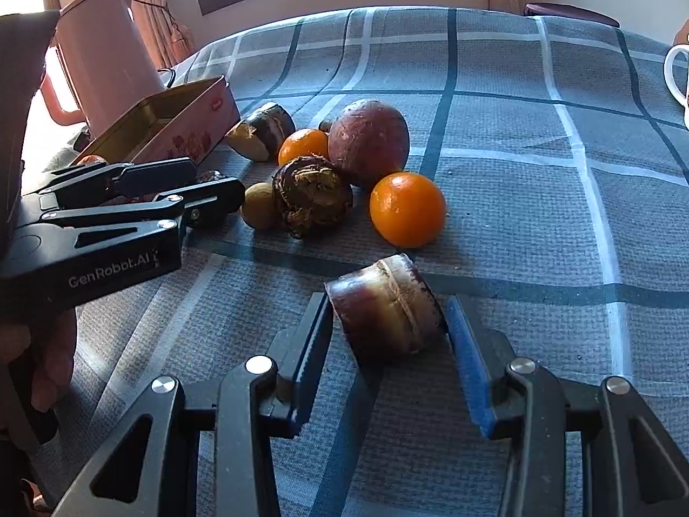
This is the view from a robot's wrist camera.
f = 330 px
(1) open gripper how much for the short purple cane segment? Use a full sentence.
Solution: The width across the short purple cane segment works out to 0.032 meters.
